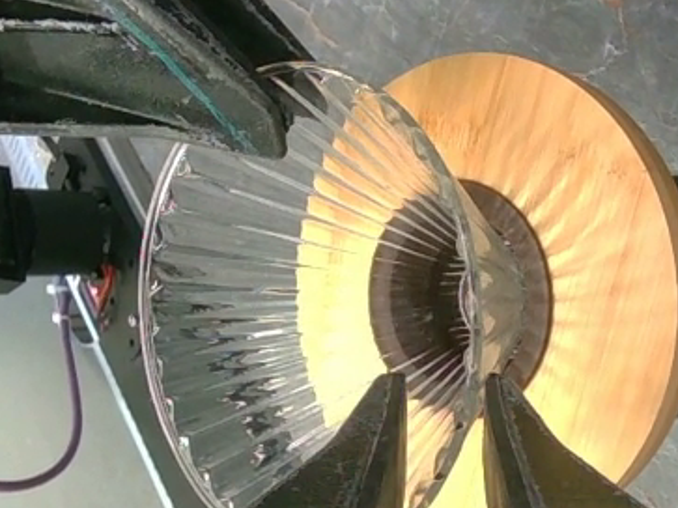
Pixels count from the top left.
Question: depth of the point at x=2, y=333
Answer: approximately 805 millimeters

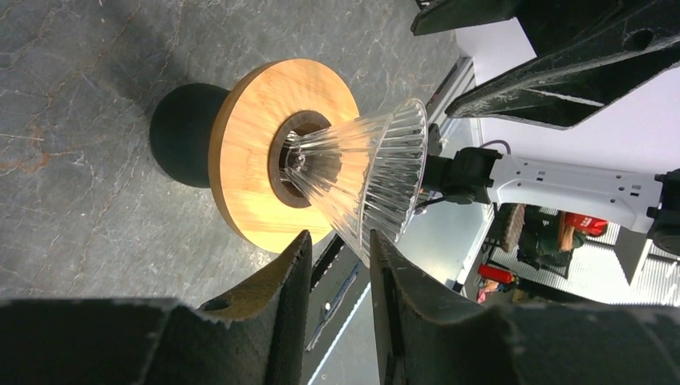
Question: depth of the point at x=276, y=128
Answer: approximately 194 millimeters

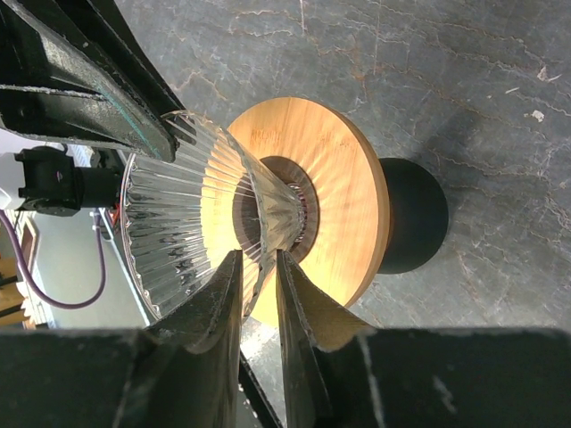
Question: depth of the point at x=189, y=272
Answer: approximately 208 millimeters

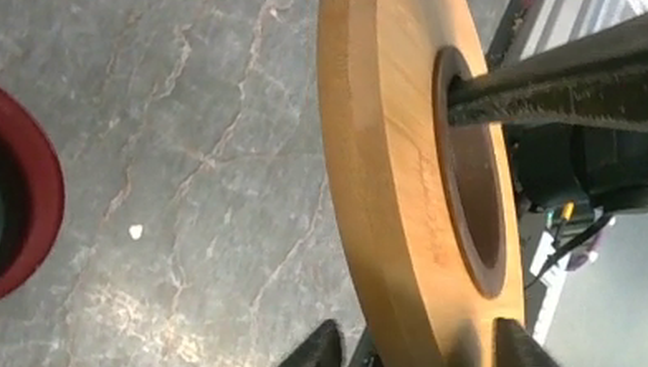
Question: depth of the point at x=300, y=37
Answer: approximately 453 millimeters

